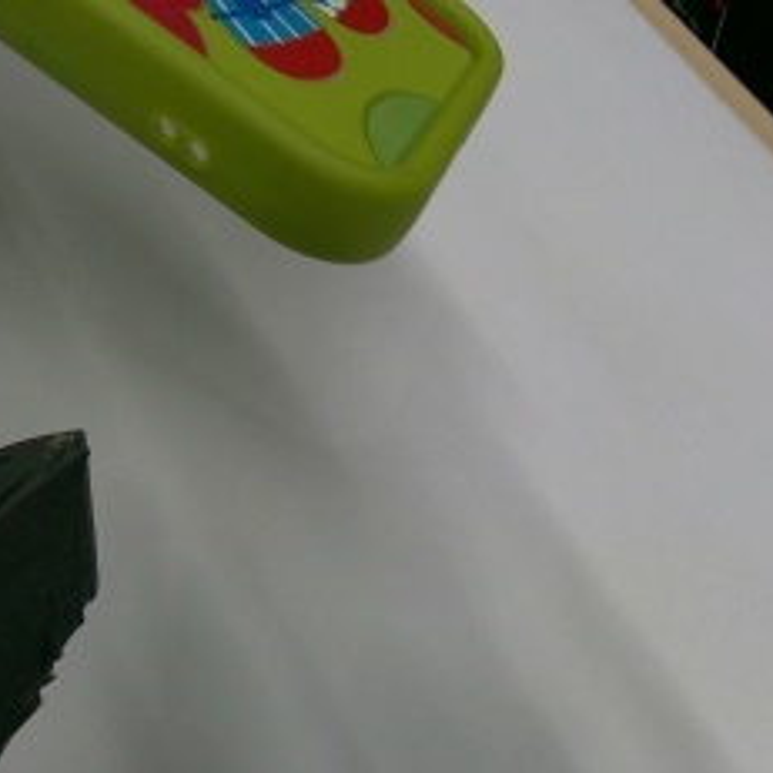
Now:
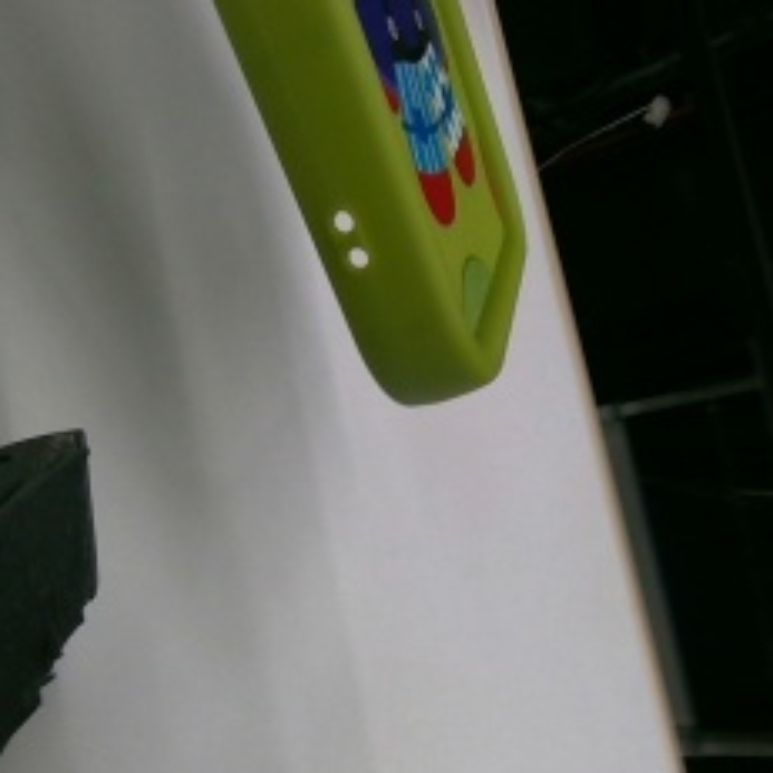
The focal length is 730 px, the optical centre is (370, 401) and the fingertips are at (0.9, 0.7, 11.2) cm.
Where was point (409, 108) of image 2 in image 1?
[227, 2]
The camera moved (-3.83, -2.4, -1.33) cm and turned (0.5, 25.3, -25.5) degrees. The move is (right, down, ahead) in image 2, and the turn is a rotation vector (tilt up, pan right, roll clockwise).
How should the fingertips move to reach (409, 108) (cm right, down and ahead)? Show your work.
Match in image 1: (227, 2)
Lens distortion: small
With the camera's turn undone = (227, 2) rotated by (-0.5, -25.3, 25.5) degrees = (83, -148)
Shift in x = 83 - 409 = -326 px
Pixels from centre = 83 - 370 = -287 px
Depth = (focal length * move right - pixels from centre * move ahead) / shift = (730 * (-3.83) - (-287) * (-1.33)) / (-326) = (-2795.9 - 381.71) / (-326) = -3177.61 / (-326) = 9.7 cm
Right of the camera = (x - centre x) * depth / focal length = (409 - 370) * 9.7 / 730 = 0.5 cm
Down from the camera = (y - centre y) * depth / focal length = (108 - 401) * 9.7 / 730 = -3.9 cm
Offset = (right, down, depth) - fingertips = (0.5, -3.9, 9.7) - (0.9, 0.7, 11.2) = (-0.4, -4.6, -1.5) cm
Between the fingers? no
